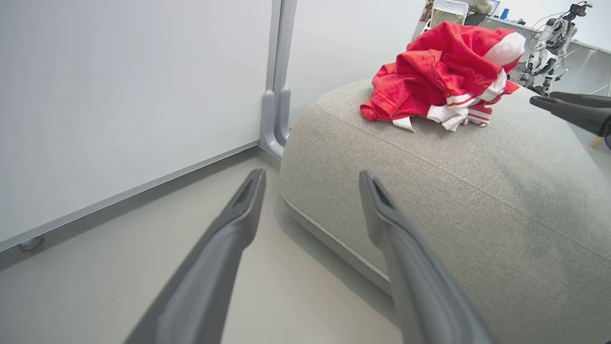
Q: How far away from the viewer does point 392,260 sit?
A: 7.3cm
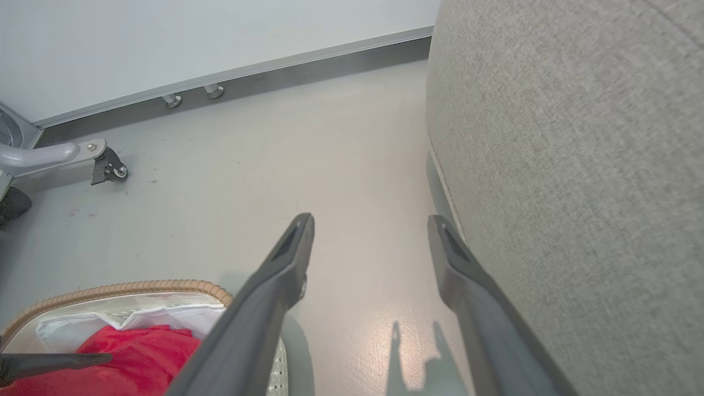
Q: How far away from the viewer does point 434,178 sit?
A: 45.0cm
